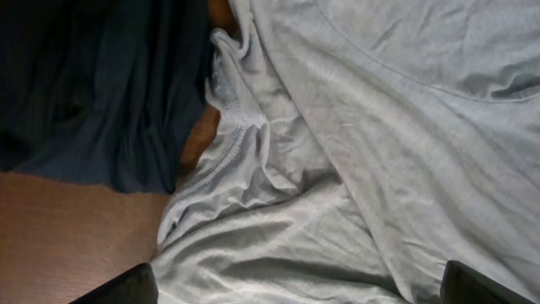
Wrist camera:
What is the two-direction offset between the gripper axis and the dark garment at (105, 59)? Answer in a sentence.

The in-plane displacement from the gripper axis to the dark garment at (105, 59) amounts to 4.4 inches left and 2.1 inches up.

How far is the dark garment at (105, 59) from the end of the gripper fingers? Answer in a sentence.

The gap between the jaw tips and the dark garment at (105, 59) is about 6.6 inches.

